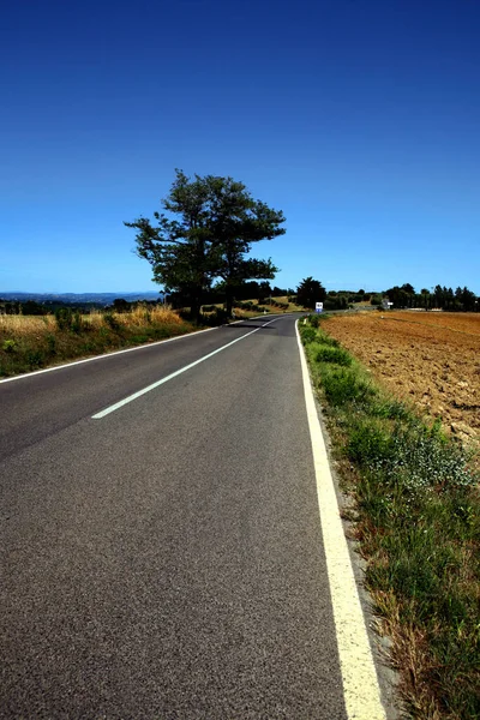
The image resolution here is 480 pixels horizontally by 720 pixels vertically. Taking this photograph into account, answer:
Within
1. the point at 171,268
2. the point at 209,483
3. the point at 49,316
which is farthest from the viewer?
the point at 171,268

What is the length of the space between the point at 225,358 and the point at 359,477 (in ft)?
30.3

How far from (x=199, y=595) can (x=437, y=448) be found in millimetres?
3388

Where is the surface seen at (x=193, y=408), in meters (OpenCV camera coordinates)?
(-0.73, 0.77, 6.43)

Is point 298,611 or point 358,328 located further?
point 358,328

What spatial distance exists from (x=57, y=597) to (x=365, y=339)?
2590cm

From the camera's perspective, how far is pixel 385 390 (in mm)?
8984

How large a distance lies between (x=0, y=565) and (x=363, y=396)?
6.30m

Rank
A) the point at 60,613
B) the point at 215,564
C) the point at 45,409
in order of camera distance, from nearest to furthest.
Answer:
the point at 60,613, the point at 215,564, the point at 45,409

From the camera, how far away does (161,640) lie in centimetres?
194

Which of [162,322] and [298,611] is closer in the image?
[298,611]

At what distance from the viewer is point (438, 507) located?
10.9 ft

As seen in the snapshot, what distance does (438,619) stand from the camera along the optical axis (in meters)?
2.12

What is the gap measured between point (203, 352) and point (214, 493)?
36.1ft

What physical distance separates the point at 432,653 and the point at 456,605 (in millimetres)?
364

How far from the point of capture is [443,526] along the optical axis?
10.1 feet

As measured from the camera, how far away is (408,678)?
5.96ft

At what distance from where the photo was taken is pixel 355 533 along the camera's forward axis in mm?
3029

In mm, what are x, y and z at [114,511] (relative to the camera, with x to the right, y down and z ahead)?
(-972, 1177, 3139)

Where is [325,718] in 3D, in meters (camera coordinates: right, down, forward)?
(0.34, 1.44, 1.62)

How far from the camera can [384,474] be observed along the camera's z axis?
391 centimetres

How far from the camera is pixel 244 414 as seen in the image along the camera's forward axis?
6258mm
